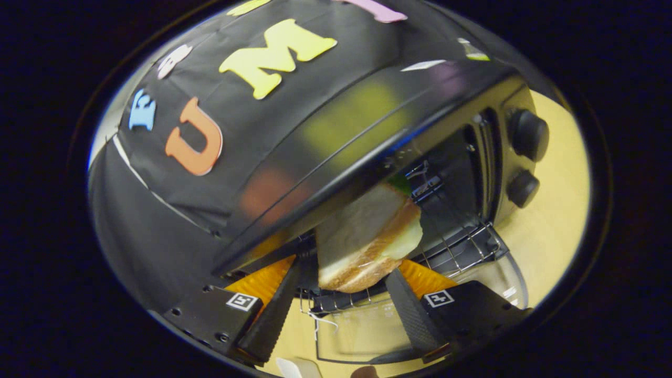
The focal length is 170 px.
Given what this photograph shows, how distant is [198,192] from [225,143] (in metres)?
0.295

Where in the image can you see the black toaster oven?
(336, 142)

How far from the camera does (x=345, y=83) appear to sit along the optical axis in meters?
0.422

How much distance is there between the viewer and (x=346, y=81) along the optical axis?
1.366 ft

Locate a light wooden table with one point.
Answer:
(559, 220)

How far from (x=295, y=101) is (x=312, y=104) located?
56 mm

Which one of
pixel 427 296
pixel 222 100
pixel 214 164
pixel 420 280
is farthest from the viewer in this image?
pixel 214 164

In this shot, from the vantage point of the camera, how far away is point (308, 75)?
397 millimetres

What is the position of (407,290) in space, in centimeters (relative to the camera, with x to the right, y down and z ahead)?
(4.1, 7.0, 8.2)

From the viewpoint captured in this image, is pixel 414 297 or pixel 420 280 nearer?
pixel 414 297

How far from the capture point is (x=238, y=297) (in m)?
0.061

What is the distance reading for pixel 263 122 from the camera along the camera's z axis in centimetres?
46.1

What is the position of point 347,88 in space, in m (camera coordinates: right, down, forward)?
(0.022, -0.369, 0.432)

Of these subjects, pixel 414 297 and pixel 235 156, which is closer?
pixel 414 297

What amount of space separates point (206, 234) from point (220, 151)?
501 mm

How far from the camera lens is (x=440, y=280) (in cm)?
8.5

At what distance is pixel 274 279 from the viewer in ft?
0.336

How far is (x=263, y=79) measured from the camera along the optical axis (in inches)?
15.08

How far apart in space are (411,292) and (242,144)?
0.611 metres
